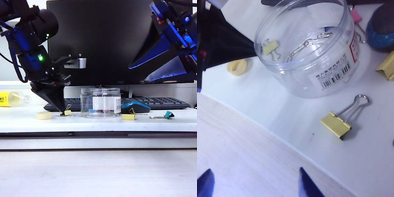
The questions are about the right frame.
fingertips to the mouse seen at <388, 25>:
6.6 inches.
